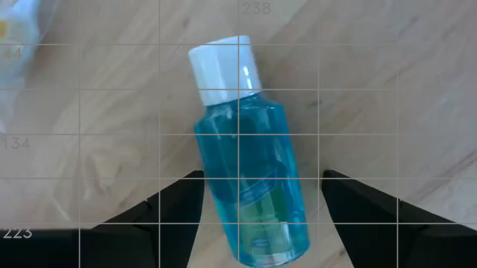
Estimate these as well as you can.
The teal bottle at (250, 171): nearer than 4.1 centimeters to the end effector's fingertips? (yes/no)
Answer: Yes
